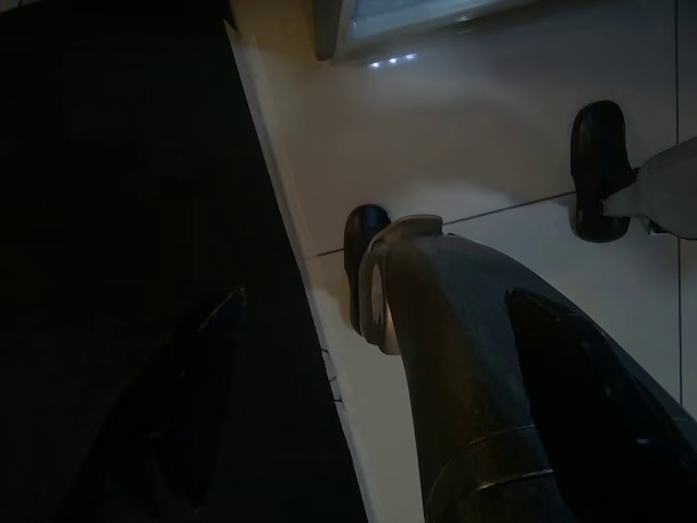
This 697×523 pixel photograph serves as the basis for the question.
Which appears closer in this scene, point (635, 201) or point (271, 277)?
point (635, 201)

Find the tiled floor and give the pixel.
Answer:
(479, 121)

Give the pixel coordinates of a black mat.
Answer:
(110, 163)

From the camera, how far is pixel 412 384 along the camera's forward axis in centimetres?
15.9

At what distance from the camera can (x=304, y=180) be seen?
579 millimetres

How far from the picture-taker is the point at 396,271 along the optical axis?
23.1 centimetres

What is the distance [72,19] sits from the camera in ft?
1.692

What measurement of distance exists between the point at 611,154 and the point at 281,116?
0.437 m

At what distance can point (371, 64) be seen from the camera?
0.547 m

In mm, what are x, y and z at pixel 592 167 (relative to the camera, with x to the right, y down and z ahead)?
(322, -124, 577)

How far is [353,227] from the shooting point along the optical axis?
58.7 cm

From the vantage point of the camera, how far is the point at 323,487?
691 mm

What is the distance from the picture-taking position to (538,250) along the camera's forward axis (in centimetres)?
62.5

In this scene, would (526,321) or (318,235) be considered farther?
(318,235)

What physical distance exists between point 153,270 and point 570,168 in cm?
59.0

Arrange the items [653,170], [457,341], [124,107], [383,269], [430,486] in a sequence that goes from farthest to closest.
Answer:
1. [124,107]
2. [653,170]
3. [383,269]
4. [457,341]
5. [430,486]

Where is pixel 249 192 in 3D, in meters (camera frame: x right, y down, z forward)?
(-0.134, -0.089, 0.572)

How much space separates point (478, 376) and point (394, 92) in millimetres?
496

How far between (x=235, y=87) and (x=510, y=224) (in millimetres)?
411
